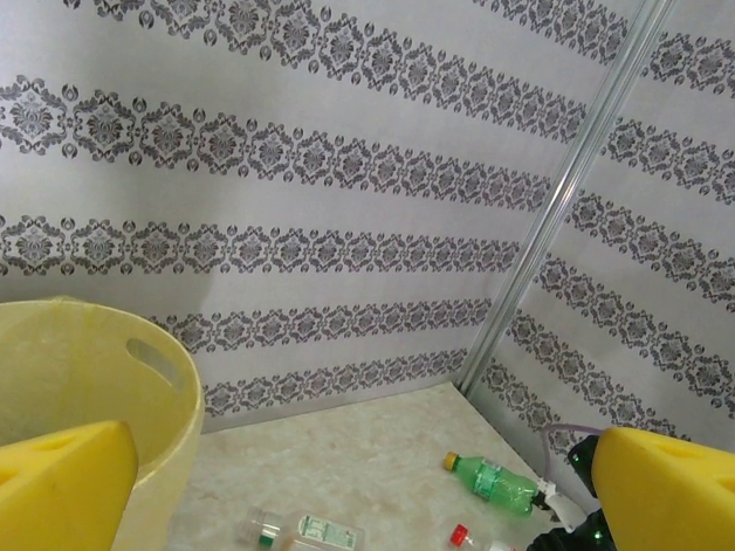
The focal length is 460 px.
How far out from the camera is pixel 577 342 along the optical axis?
0.870 meters

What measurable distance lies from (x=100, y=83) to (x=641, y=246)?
0.803m

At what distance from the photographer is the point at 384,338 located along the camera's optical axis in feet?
2.839

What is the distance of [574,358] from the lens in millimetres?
875

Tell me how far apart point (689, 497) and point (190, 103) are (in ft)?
1.718

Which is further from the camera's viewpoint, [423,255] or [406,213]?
[423,255]

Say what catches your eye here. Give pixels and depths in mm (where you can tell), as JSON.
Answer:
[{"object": "green bottle", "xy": [497, 480], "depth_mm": 772}, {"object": "green cap", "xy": [267, 541]}]

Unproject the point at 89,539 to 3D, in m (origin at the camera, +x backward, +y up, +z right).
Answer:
(-0.079, -0.047, -0.049)

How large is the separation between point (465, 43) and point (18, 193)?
557 mm

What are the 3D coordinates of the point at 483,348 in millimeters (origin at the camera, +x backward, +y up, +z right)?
(-1025, -161, 259)

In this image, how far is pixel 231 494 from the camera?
66.5 cm

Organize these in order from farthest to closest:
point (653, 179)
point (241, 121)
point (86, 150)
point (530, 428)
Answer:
point (530, 428) → point (653, 179) → point (241, 121) → point (86, 150)

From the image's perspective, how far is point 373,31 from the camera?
0.547 meters

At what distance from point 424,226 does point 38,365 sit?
21.91 inches

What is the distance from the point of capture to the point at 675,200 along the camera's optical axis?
0.731m

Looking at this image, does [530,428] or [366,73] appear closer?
[366,73]

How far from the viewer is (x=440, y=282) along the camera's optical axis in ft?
2.824

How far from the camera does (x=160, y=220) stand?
1.742 feet
